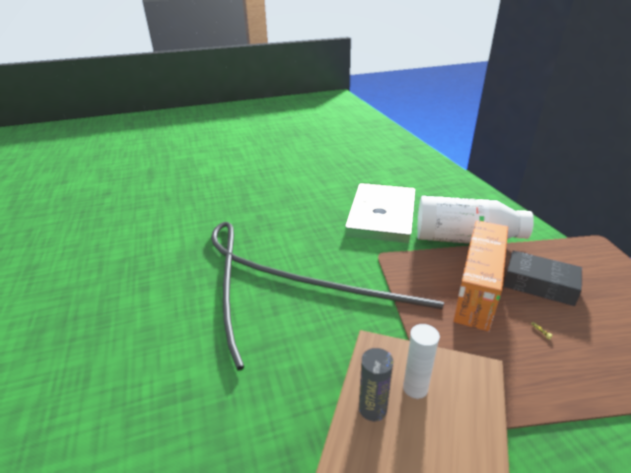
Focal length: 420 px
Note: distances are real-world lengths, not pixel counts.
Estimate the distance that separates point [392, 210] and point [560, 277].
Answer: 20 cm
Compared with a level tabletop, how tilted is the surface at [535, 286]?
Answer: 90 degrees
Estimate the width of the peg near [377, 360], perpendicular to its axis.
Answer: 2 cm
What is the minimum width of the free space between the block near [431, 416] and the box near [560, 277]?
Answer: 14 cm
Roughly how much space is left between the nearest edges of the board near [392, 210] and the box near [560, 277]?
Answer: 11 cm
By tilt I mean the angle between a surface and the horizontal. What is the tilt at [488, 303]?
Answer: 90 degrees
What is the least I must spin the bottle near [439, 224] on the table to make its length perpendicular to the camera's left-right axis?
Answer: 80 degrees
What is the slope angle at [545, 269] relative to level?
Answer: 0 degrees
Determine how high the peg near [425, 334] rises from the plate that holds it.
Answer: 5 cm
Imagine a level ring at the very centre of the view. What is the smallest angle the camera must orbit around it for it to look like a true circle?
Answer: 56 degrees
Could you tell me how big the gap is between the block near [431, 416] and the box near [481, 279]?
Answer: 7 cm
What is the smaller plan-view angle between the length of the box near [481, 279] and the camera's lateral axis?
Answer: 67 degrees
